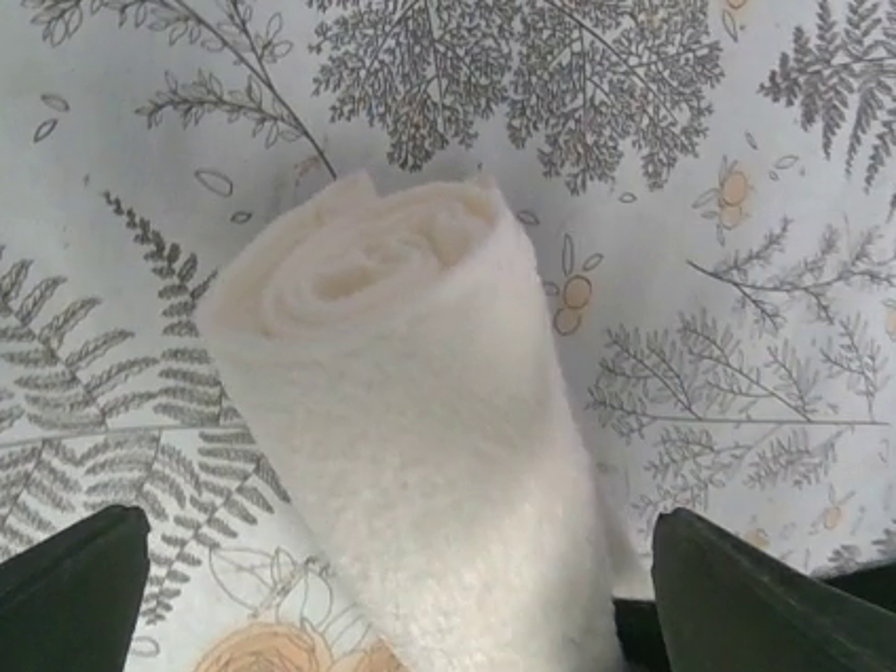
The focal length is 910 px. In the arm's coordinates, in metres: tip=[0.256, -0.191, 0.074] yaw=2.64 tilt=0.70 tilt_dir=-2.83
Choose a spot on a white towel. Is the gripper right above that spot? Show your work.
White towel: pixel (375, 332)
Spot straight below the gripper: (319, 459)
Offset right in the picture ≈ 0.008 m
Offset up in the picture ≈ 0.026 m
Picture right, in the arm's axes = (cos(yaw), sin(yaw)) = (cos(2.64), sin(2.64)) = (-0.877, 0.481)
Picture up, in the arm's axes = (-sin(yaw), cos(yaw)) = (-0.481, -0.877)
Move = offset right · picture right + offset up · picture up = 0.008 · (-0.877, 0.481) + 0.026 · (-0.481, -0.877) = (-0.020, -0.019) m
New position = tip + move = (0.256, -0.191) + (-0.020, -0.019) = (0.236, -0.210) m
Length of the move = √((-0.020)² + (-0.019)²) = 0.028 m
Lined up (within 0.02 m)? 0.028 ≥ 0.02, so no
